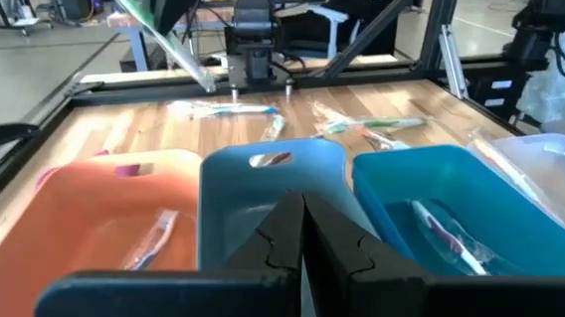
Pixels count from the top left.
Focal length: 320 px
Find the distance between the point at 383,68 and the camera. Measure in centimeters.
71.1

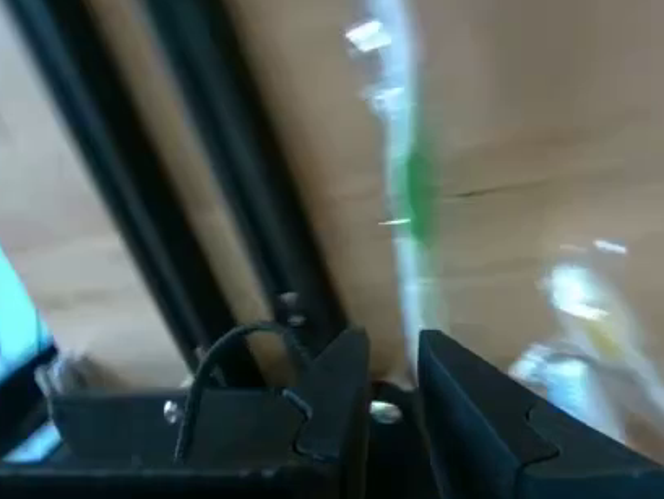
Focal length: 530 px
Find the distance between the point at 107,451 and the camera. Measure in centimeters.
23.9

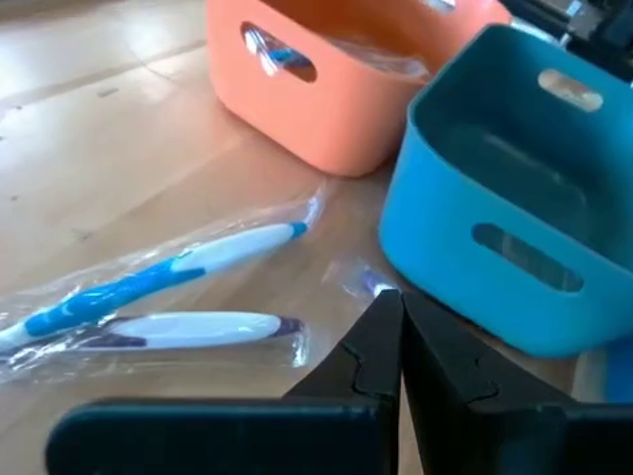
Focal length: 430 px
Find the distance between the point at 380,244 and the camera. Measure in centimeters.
23.6

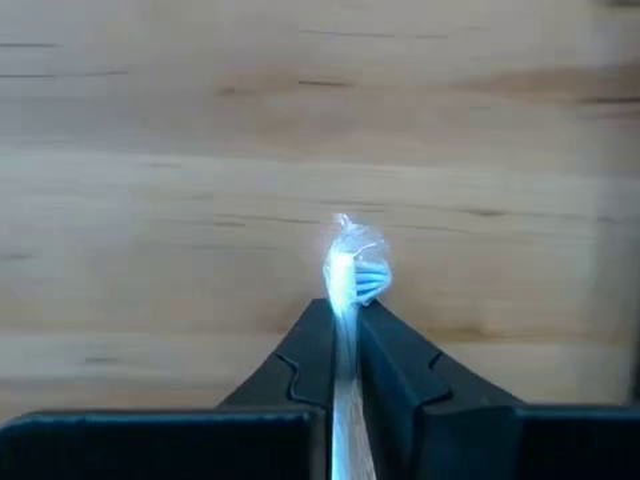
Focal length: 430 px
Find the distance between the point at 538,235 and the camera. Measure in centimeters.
11.4

